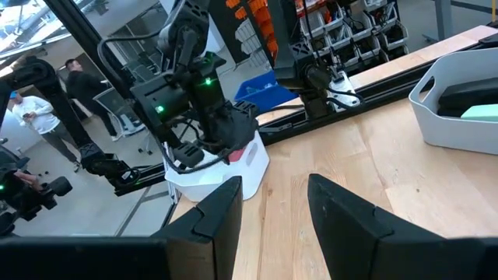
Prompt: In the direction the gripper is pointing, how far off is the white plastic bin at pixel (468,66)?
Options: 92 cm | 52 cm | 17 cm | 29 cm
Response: 29 cm

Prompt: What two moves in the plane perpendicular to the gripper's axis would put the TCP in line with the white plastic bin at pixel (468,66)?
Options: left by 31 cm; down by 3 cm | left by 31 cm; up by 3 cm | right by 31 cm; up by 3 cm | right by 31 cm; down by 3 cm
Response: right by 31 cm; up by 3 cm

